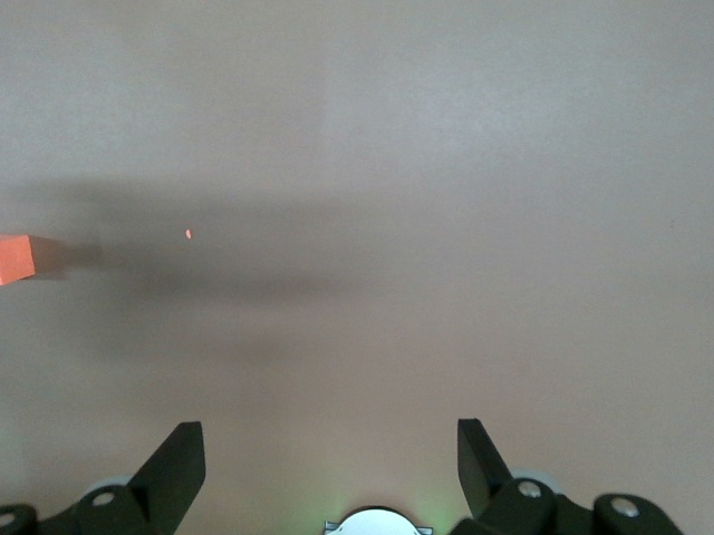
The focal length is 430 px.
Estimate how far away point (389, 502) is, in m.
0.72
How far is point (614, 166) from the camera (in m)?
0.56
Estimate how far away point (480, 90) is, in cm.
54.7
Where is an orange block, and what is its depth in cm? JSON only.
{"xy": [16, 253], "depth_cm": 60.7}
